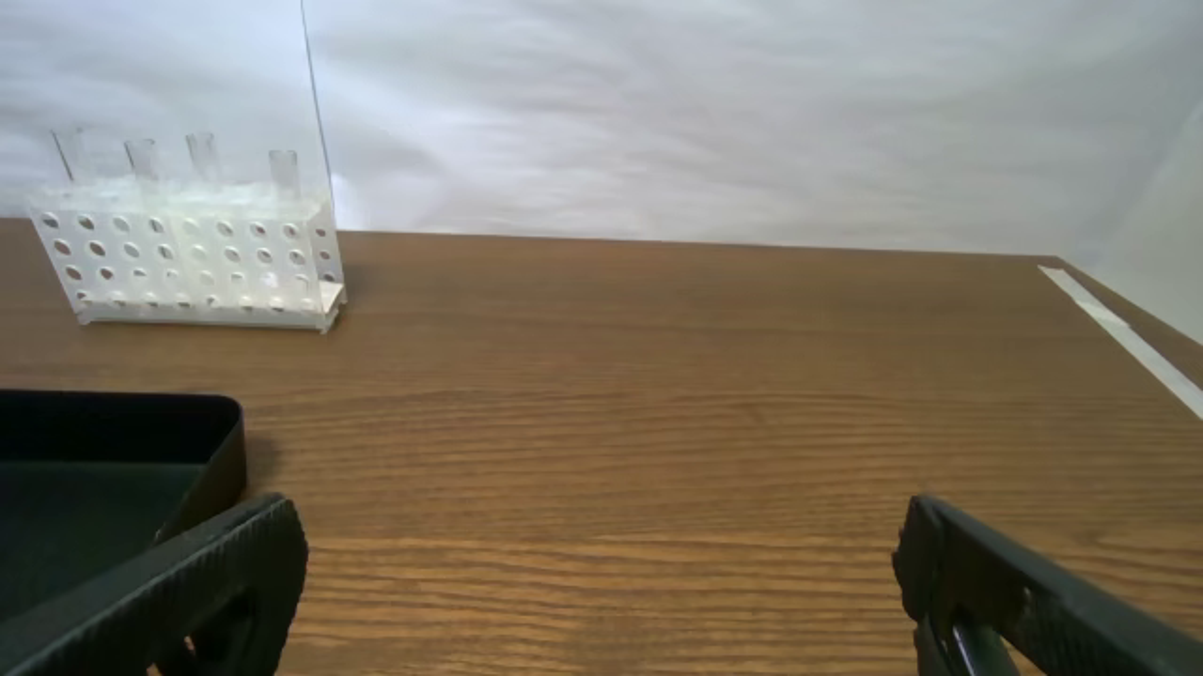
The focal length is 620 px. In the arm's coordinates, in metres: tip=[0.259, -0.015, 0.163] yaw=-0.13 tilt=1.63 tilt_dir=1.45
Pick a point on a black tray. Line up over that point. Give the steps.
Black tray: pixel (123, 462)
Spot straight below the gripper: below the image
Gap right in the image ~ -0.259 m
Gap up in the image ~ 0.161 m
Image right, in the arm's axes = (cos(yaw), sin(yaw)) = (cos(-0.13), sin(-0.13)) = (0.992, -0.130)
Image up, in the arm's axes = (-sin(yaw), cos(yaw)) = (0.130, 0.992)
Move = gap right * image right + gap up * image up = -0.259 * (0.992, -0.130) + 0.161 * (0.130, 0.992) = (-0.236, 0.193) m
New position = tip + move = (0.259, -0.015) + (-0.236, 0.193) = (0.023, 0.178) m
Length of the move = sqrt((-0.236)**2 + 0.193**2) = 0.305 m
Lined up before the move (within 0.02 m)? 0.305 >= 0.02, so no
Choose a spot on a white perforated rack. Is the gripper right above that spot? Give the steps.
White perforated rack: pixel (202, 252)
Spot straight below the gripper: below the image
Gap right in the image ~ -0.292 m
Gap up in the image ~ 0.305 m
Image right, in the arm's axes = (cos(yaw), sin(yaw)) = (cos(-0.13), sin(-0.13)) = (0.992, -0.130)
Image up, in the arm's axes = (-sin(yaw), cos(yaw)) = (0.130, 0.992)
Move = gap right * image right + gap up * image up = -0.292 * (0.992, -0.130) + 0.305 * (0.130, 0.992) = (-0.250, 0.341) m
New position = tip + move = (0.259, -0.015) + (-0.250, 0.341) = (0.009, 0.326) m
Length of the move = sqrt((-0.250)**2 + 0.341**2) = 0.423 m
Lined up (within 0.02 m)? 0.423 >= 0.02, so no
